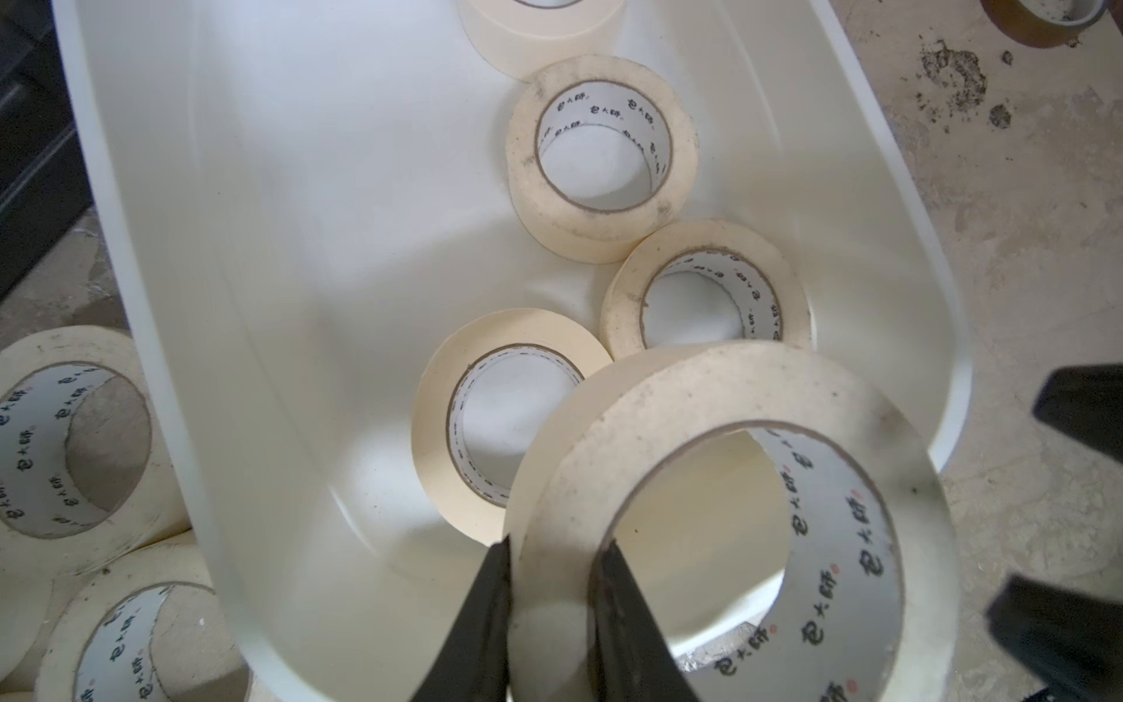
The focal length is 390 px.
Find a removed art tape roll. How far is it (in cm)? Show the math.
Location: (590, 91)
Endpoints: (534, 78), (656, 229)
Size in pixels = sqrt((656 - 534)^2 + (229 - 78)^2) = 194 px
True size ≈ 11.1 cm
Depth = focal length * true size / size in pixels = 390 * 11.1 / 194 = 22.3 cm
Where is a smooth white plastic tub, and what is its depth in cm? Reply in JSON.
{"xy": [294, 133], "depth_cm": 25.5}
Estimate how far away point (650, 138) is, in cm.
25.5
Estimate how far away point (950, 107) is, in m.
0.296
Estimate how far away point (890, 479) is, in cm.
9.4
